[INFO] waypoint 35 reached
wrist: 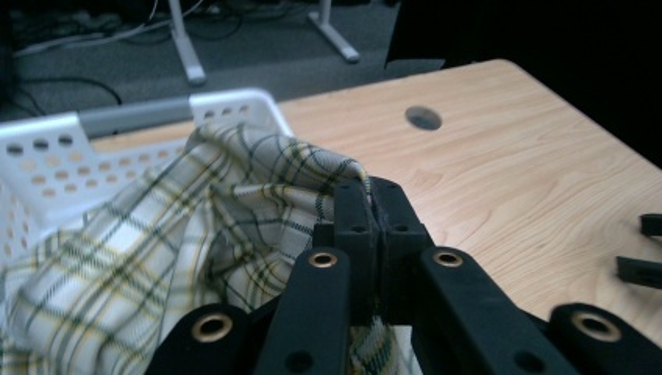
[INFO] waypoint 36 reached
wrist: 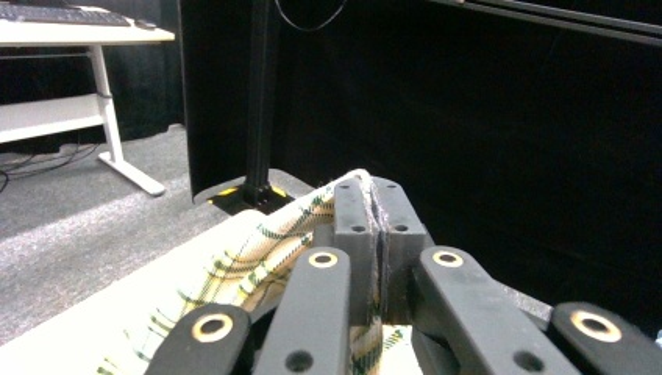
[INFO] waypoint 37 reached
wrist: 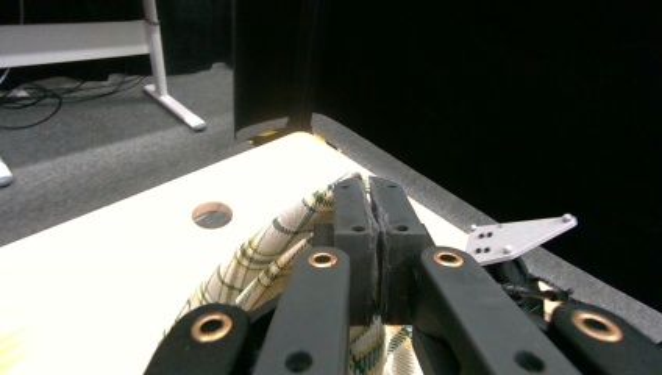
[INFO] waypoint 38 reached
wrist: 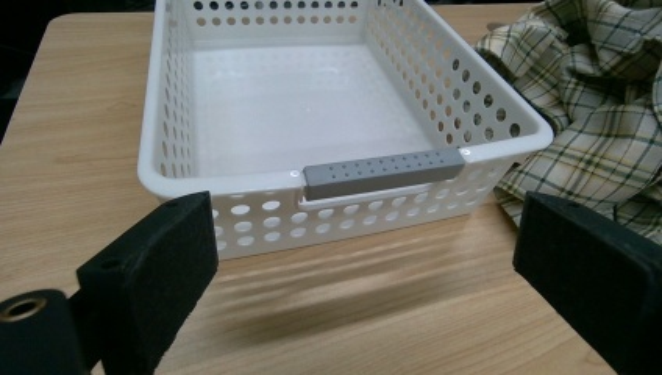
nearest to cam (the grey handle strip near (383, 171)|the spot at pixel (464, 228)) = the grey handle strip near (383, 171)
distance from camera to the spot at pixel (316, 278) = 20.5 cm
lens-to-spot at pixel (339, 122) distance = 30.0 cm
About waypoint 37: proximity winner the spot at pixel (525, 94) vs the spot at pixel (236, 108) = the spot at pixel (525, 94)
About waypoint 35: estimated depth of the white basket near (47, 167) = 25.8 cm
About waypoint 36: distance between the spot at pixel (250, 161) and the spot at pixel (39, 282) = 86.1 cm
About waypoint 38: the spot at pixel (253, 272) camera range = 20.3 cm
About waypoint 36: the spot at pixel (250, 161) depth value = 155.9 cm
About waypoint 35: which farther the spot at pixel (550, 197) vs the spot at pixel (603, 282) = the spot at pixel (550, 197)
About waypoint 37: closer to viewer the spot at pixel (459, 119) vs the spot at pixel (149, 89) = the spot at pixel (459, 119)
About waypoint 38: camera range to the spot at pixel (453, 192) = 21.1 cm
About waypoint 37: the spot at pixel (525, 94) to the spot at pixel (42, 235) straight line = 119.9 cm
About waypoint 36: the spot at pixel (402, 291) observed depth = 8.5 cm
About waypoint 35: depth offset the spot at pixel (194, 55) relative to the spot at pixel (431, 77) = 93.8 cm
